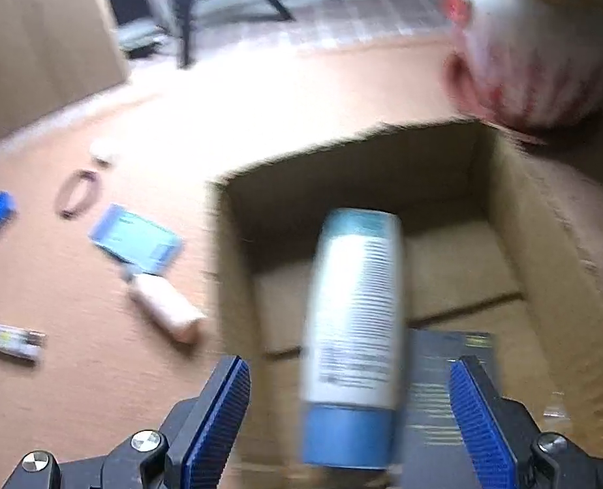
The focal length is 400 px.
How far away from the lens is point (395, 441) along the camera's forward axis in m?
0.170

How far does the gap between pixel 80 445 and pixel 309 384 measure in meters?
0.172

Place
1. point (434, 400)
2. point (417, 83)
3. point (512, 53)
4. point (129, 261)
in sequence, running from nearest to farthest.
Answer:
point (434, 400)
point (512, 53)
point (129, 261)
point (417, 83)

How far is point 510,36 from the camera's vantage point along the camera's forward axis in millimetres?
199

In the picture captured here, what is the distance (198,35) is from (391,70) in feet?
0.931

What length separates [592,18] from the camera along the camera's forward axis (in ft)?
0.524

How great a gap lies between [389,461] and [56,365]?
0.242 m

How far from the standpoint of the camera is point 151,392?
229 mm

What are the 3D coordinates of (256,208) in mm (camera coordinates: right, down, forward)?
(-28, -22, 243)

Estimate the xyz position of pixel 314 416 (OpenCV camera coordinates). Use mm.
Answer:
(5, 81, 177)

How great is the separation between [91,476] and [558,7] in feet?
0.925

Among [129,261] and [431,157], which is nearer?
[431,157]

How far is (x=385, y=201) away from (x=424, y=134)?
0.053 meters

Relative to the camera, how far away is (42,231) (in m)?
0.331

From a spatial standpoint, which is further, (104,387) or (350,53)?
(350,53)

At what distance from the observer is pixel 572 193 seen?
0.245 m

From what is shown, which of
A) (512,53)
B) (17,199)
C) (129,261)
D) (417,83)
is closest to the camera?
(512,53)

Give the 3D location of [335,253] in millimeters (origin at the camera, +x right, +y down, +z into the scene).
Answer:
(18, 5, 218)

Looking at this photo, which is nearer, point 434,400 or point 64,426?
point 434,400

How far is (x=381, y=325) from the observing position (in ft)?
0.633

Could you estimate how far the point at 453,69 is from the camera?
0.324 meters

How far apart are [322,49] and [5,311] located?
405 millimetres

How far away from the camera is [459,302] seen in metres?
0.216
